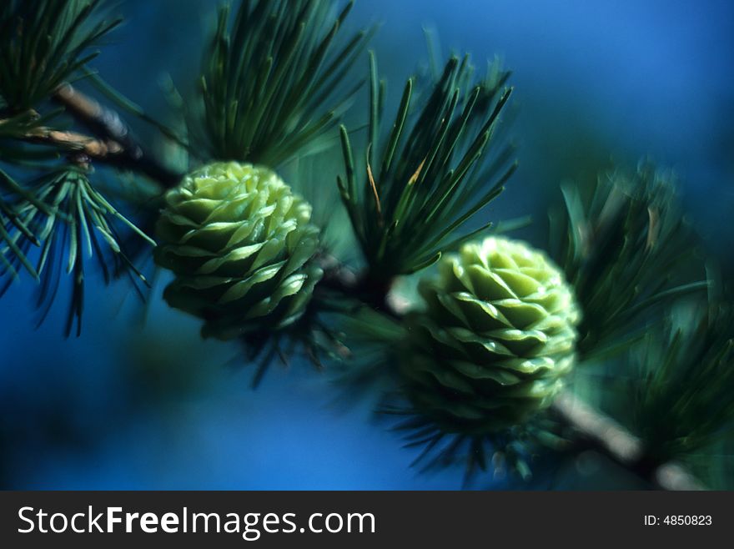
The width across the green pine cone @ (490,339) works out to 2.3 centimetres.
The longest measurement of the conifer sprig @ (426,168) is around 3.3 centimetres.
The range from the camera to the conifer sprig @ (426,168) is 14.5 centimetres.
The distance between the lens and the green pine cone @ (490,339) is 14.8 centimetres.
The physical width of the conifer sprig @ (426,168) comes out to 2.2 centimetres.
